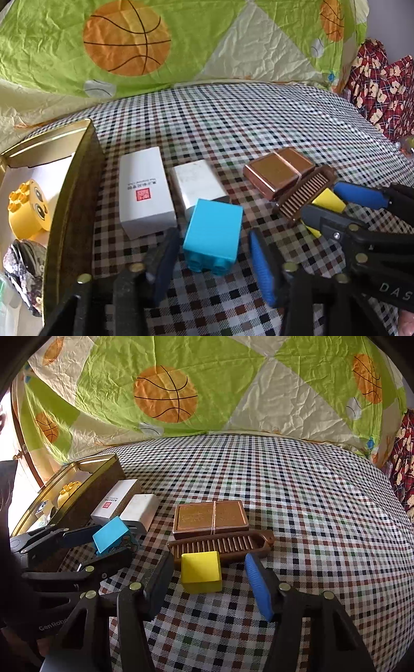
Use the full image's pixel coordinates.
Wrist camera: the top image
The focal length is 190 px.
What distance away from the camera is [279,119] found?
281 millimetres

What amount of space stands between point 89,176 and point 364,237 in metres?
0.212

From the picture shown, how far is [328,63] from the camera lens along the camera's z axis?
0.410 metres

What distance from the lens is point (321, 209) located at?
0.107 m

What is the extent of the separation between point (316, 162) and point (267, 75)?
0.297 metres

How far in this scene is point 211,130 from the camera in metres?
0.244

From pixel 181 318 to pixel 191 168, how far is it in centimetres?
11.9

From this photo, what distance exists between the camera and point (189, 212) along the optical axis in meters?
0.131

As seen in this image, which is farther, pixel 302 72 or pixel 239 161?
pixel 302 72

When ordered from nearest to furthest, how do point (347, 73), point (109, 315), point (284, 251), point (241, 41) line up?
1. point (109, 315)
2. point (284, 251)
3. point (241, 41)
4. point (347, 73)

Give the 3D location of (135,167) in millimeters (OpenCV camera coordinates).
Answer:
(-61, -1, 150)

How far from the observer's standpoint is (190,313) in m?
0.090

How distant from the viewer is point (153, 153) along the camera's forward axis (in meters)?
0.162

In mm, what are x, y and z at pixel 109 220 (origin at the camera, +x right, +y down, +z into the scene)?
(-85, 44, 138)

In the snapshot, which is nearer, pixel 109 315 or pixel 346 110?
pixel 109 315

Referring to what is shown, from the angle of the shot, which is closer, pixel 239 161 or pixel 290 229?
pixel 290 229

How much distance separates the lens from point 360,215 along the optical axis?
0.473 ft

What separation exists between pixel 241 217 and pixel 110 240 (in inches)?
4.11

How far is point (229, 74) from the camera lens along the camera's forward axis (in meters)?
0.374

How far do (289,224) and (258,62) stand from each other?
0.377m

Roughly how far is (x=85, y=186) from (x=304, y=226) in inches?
7.66

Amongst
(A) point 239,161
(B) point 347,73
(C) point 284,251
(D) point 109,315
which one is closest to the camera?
(D) point 109,315

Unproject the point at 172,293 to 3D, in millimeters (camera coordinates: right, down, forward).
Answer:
(-24, 82, 99)
